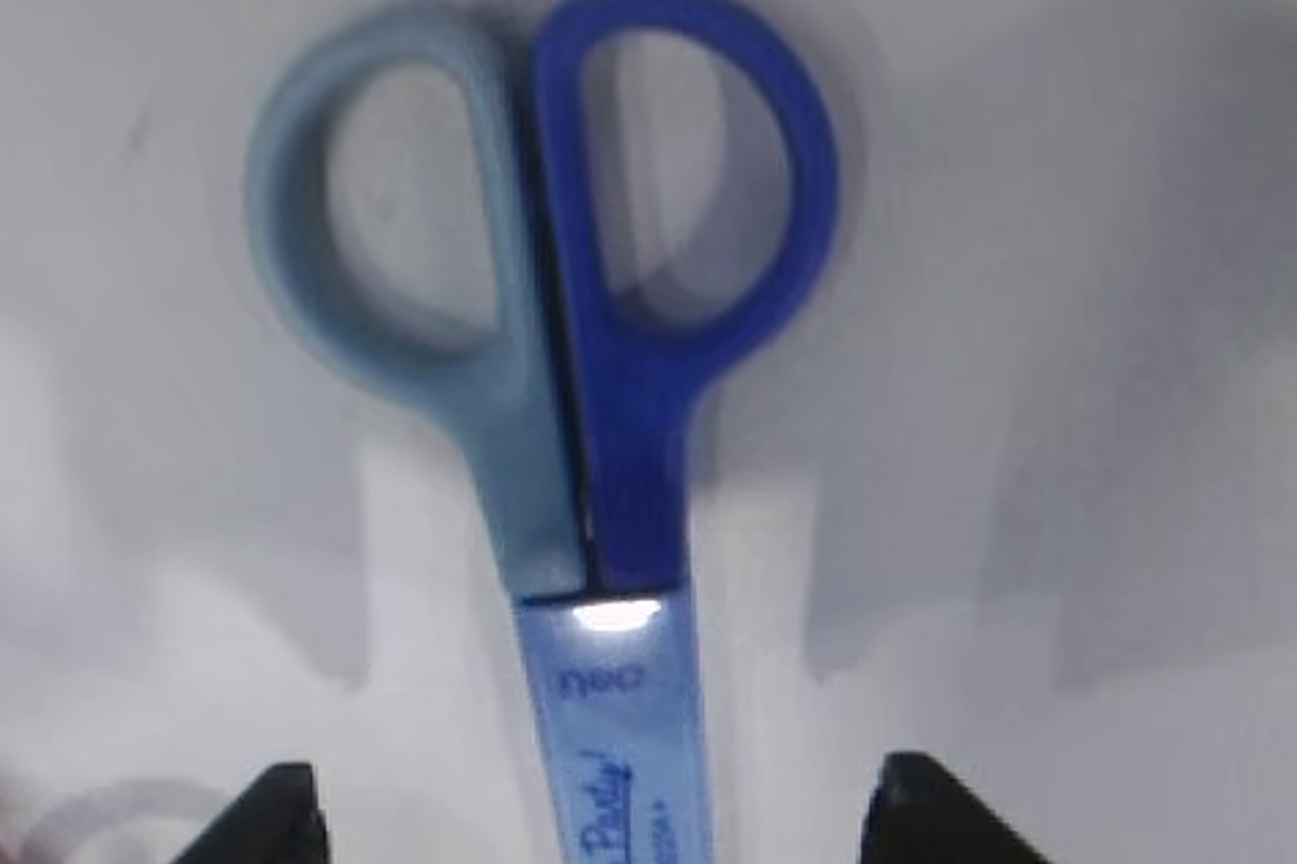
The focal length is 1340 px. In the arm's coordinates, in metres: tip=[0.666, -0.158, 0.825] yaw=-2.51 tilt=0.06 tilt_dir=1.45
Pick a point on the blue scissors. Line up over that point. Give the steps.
Blue scissors: at (582, 486)
Spot straight below the gripper: (592, 688)
Error right in the image ≈ 0.000 m
Error up in the image ≈ 0.021 m
Image right, in the arm's axes = (cos(yaw), sin(yaw)) = (cos(-2.51), sin(-2.51)) = (-0.807, -0.590)
Image up, in the arm's axes = (-sin(yaw), cos(yaw)) = (0.590, -0.807)
Move = error right * image right + error up * image up = 0.000 * (-0.807, -0.590) + 0.021 * (0.590, -0.807) = (0.012, -0.017) m
New position = tip + move = (0.666, -0.158) + (0.012, -0.017) = (0.678, -0.175) m
Length of the move = sqrt(0.012^2 + (-0.017)^2) = 0.021 m
Already lined up (within 0.02 m)? 0.021 >= 0.02, so no
